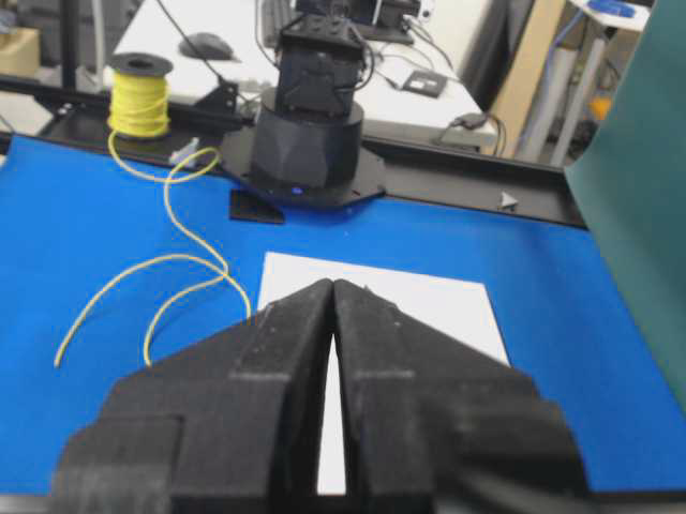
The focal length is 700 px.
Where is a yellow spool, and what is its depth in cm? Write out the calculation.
Position in the image: (140, 93)
Edges: (137, 138), (142, 53)
Apparent size = √((142 - 137)² + (138 - 53)²) = 85 px
Physical size ≈ 10.8 cm
Depth = focal length × physical size / apparent size = 700 × 10.8 / 85 = 88.9 cm
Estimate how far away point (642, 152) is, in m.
0.682
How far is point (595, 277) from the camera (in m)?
0.804
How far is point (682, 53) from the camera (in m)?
0.623
